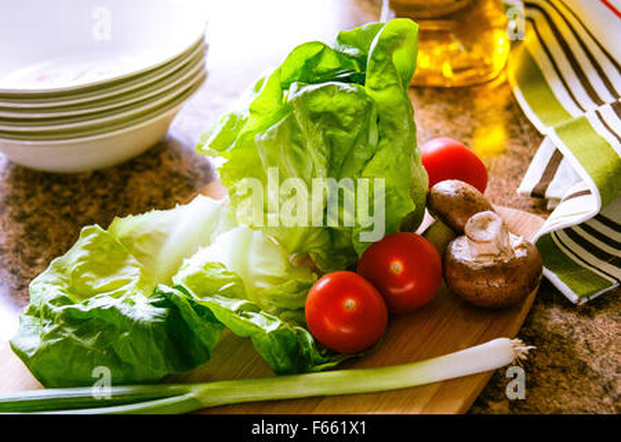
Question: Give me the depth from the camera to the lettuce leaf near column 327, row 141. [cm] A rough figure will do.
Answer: 64cm

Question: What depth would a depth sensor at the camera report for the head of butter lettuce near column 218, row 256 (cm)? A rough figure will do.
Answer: 68cm

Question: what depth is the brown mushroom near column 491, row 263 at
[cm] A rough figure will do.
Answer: 64cm

